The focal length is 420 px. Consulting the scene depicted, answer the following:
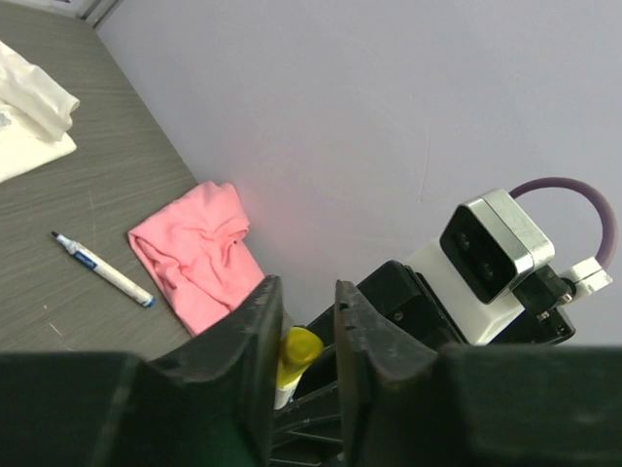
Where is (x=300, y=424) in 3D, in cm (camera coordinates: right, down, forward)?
(-0.4, 8.2, 18.0)

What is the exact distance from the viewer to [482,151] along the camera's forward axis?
0.65m

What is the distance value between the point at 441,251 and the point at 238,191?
1.963 feet

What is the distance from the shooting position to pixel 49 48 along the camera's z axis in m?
0.61

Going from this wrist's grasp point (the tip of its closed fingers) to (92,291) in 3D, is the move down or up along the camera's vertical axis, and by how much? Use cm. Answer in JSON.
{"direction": "down", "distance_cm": 4.6}

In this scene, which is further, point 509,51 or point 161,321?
point 509,51

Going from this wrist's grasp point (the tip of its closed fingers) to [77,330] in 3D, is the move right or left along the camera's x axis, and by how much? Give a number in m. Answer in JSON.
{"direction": "left", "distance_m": 0.241}

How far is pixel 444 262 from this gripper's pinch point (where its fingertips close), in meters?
0.10

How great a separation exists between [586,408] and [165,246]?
585 mm

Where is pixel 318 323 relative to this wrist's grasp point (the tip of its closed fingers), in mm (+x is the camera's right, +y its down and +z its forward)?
(5, 25, 55)

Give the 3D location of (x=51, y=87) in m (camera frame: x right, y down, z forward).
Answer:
(-0.305, -0.172, 0.493)

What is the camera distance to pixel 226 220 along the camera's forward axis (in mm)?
698

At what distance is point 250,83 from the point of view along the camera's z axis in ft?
2.35

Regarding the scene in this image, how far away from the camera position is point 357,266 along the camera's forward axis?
75.4cm

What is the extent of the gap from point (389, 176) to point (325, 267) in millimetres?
202

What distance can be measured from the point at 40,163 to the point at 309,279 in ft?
1.52

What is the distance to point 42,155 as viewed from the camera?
0.49 meters

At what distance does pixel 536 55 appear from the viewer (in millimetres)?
592

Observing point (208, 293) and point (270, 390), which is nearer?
point (270, 390)

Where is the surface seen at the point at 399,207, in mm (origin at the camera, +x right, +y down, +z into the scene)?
(150, -43, 705)

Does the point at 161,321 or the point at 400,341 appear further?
the point at 161,321

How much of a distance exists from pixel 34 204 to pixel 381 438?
52.0 centimetres

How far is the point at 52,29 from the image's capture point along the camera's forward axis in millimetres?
641

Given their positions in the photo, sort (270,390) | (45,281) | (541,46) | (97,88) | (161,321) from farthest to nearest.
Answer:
1. (97,88)
2. (541,46)
3. (161,321)
4. (45,281)
5. (270,390)

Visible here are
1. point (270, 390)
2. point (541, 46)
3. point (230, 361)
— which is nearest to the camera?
point (230, 361)

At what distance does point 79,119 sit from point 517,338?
1.998ft

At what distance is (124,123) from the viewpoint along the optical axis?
66.9cm
